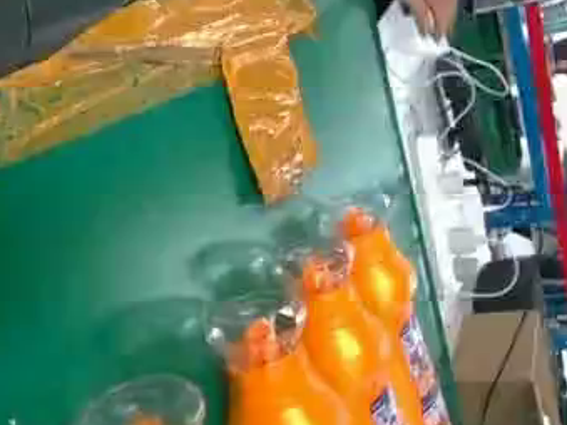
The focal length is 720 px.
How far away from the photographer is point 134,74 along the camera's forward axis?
40.2 centimetres

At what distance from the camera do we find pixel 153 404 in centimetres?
33.1

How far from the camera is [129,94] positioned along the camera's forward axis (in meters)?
0.394

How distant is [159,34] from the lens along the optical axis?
17.11 inches

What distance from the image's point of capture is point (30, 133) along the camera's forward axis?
323 millimetres

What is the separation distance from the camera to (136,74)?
15.91 inches

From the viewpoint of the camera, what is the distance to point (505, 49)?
2.541 m

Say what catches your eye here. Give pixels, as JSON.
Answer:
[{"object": "sheet", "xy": [196, 47]}]

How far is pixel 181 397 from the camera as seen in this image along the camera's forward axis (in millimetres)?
334
